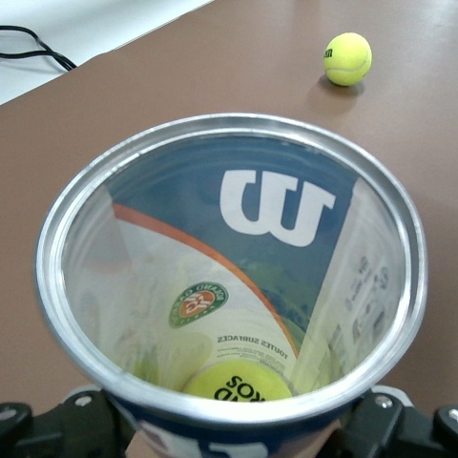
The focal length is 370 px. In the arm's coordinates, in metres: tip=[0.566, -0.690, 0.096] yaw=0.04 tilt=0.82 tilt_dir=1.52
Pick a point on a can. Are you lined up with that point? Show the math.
Can: pixel (233, 239)
Where the gripper would land, going straight down: (240, 409)
Offset right in the picture: about -0.008 m
Offset up in the picture: about 0.046 m
Picture right, in the arm's axes = (cos(yaw), sin(yaw)) = (cos(0.04), sin(0.04)) = (0.999, 0.040)
Picture up, in the arm's axes = (-sin(yaw), cos(yaw)) = (-0.040, 0.999)
Move = offset right * picture right + offset up * picture up = -0.008 * (0.999, 0.040) + 0.046 * (-0.040, 0.999) = (-0.010, 0.046) m
New position = tip + move = (0.566, -0.690) + (-0.010, 0.046) = (0.556, -0.644) m
Length of the move = sqrt((-0.010)^2 + 0.046^2) = 0.047 m
Lined up (within 0.02 m)? 0.047 >= 0.02, so no
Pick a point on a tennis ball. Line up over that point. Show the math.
Tennis ball: pixel (347, 56)
Where the gripper would land, going straight down: (240, 409)
Offset right in the picture: about 0.122 m
Offset up in the picture: about 0.429 m
Picture right, in the arm's axes = (cos(yaw), sin(yaw)) = (cos(0.04), sin(0.04)) = (0.999, 0.040)
Picture up, in the arm's axes = (-sin(yaw), cos(yaw)) = (-0.040, 0.999)
Move = offset right * picture right + offset up * picture up = 0.122 * (0.999, 0.040) + 0.429 * (-0.040, 0.999) = (0.105, 0.433) m
New position = tip + move = (0.566, -0.690) + (0.105, 0.433) = (0.671, -0.257) m
Length of the move = sqrt(0.105^2 + 0.433^2) = 0.446 m
Lined up to begin with (within 0.02 m)? 0.446 >= 0.02, so no
